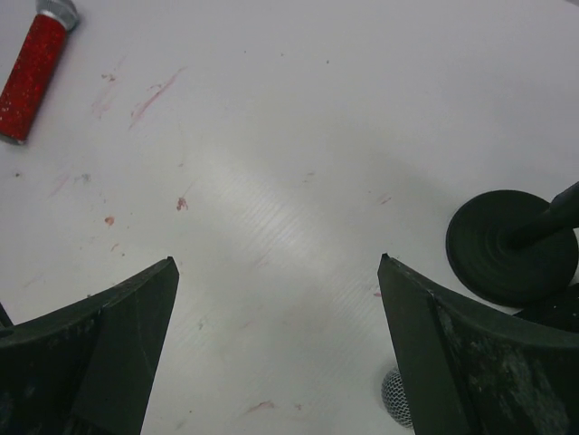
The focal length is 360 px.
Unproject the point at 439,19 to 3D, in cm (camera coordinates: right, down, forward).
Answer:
(17.6, -23.9, 42.0)

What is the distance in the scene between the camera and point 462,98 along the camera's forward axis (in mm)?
385

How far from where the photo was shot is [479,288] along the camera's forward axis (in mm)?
317

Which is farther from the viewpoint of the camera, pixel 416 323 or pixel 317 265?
pixel 317 265

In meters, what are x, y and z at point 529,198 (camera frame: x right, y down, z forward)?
(0.223, -0.019, 0.329)

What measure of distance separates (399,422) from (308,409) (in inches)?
3.12

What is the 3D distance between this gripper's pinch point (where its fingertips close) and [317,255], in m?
0.217

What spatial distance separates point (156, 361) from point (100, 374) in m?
0.039

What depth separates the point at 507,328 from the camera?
7.5 cm

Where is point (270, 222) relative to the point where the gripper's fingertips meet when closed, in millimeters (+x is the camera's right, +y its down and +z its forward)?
(-17, -16, 233)

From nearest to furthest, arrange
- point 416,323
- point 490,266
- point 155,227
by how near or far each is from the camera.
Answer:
1. point 416,323
2. point 490,266
3. point 155,227

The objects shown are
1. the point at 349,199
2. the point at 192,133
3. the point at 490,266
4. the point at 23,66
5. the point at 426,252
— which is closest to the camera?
the point at 490,266

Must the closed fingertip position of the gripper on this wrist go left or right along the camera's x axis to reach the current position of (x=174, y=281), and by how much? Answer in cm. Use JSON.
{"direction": "left", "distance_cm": 4.3}

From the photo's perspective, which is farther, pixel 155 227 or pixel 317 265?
pixel 155 227

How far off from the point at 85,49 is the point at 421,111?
481mm

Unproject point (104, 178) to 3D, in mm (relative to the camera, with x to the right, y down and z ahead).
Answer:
(-234, -52, 440)

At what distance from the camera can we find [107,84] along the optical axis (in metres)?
0.486

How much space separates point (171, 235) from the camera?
1.311ft

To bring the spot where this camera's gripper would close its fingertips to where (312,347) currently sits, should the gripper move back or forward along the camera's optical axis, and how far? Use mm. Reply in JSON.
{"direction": "forward", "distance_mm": 188}

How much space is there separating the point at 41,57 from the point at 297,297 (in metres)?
0.481

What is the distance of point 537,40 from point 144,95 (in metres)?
0.477

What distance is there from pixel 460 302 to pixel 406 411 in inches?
8.90

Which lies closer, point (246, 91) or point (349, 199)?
point (349, 199)

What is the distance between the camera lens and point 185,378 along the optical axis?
350 mm

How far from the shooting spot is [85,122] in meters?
0.473

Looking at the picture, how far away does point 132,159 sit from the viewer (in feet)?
1.445

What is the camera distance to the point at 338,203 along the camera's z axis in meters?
0.375
